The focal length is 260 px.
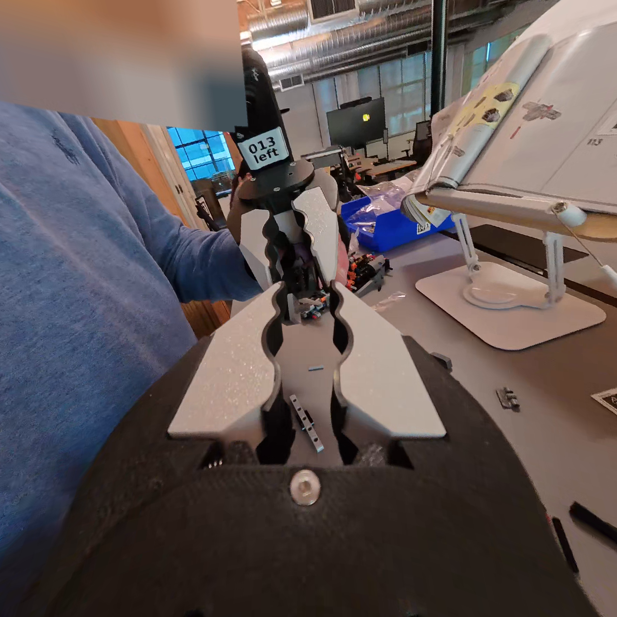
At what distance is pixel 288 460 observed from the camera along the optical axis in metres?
0.290

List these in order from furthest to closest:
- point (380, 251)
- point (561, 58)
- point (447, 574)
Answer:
point (380, 251), point (561, 58), point (447, 574)

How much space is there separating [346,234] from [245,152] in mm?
116

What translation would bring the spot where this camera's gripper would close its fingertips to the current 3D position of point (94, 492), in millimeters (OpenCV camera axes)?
(-43, 52, -101)

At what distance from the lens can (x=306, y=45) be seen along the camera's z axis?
4.658 metres

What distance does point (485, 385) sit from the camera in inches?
12.20

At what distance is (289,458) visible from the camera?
291 millimetres

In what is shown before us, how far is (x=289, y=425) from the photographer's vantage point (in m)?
0.321

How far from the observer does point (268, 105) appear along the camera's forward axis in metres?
0.200

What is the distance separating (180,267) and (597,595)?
51.1 centimetres

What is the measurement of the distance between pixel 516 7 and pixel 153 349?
8.302 m

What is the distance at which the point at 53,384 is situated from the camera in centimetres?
17.4

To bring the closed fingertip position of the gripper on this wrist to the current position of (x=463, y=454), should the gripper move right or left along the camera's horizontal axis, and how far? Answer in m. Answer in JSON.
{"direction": "right", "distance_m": 0.035}

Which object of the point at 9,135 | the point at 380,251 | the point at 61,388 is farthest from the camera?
the point at 380,251

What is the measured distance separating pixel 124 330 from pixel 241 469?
235 millimetres

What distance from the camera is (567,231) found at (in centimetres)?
26.3

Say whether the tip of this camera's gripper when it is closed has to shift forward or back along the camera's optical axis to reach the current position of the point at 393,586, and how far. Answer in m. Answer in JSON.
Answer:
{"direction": "back", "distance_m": 0.114}

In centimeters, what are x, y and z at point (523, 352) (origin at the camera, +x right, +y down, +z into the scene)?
(27.7, 5.7, 33.4)

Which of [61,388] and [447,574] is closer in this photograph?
[447,574]

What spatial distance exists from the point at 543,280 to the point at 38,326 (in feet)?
2.114

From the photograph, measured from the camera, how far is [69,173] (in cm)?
23.4

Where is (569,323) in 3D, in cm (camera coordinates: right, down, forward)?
(35.4, 2.1, 35.2)

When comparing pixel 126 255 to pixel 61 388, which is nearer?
pixel 61 388

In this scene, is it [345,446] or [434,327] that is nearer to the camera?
[345,446]

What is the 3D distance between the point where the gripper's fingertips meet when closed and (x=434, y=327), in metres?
0.329

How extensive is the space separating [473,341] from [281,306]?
0.354m

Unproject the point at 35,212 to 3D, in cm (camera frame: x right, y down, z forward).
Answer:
(-20.6, -7.3, 19.6)
